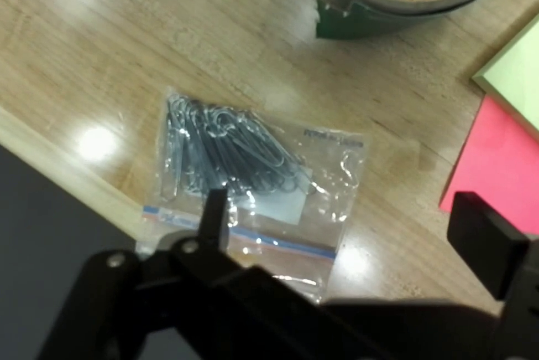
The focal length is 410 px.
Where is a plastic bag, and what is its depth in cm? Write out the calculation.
Pixel: (286, 165)
Edge pixels: (155, 175), (346, 219)
Size in the image = sqrt((346 - 155)**2 + (219 - 175)**2) = 196 px
Actual size ~ 10.4 cm
Distance = focal length * actual size / size in the image = 410 * 10.4 / 196 = 21.8 cm
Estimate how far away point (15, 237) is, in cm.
25.0
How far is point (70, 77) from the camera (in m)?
0.213
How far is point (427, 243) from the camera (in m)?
0.203
